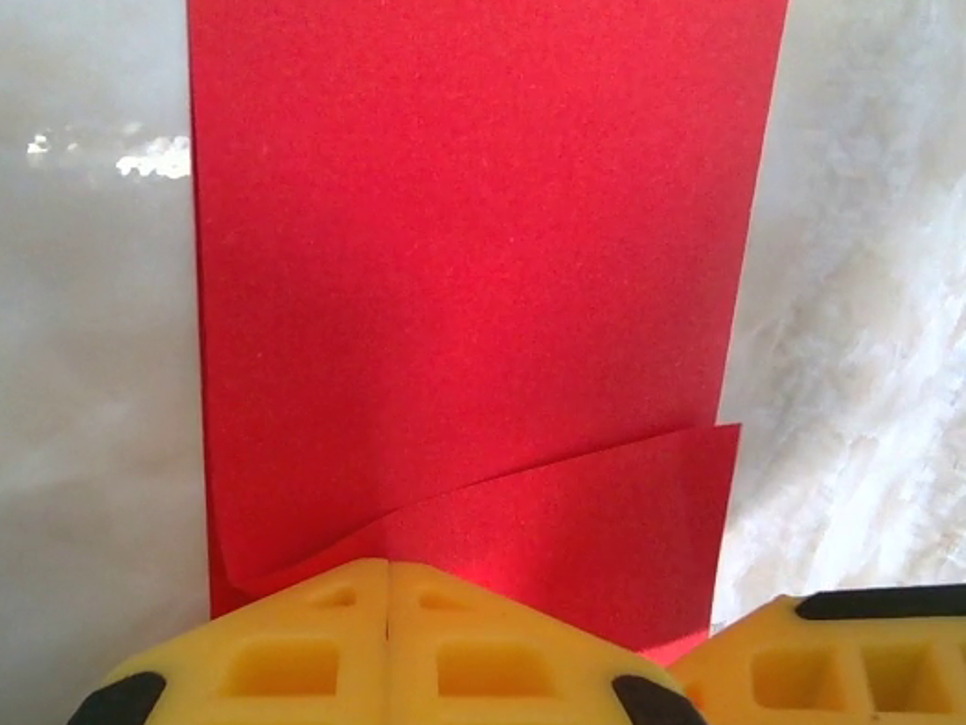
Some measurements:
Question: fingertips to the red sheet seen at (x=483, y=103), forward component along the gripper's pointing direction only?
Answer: about 18 mm

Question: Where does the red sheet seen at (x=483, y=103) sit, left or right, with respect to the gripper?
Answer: right

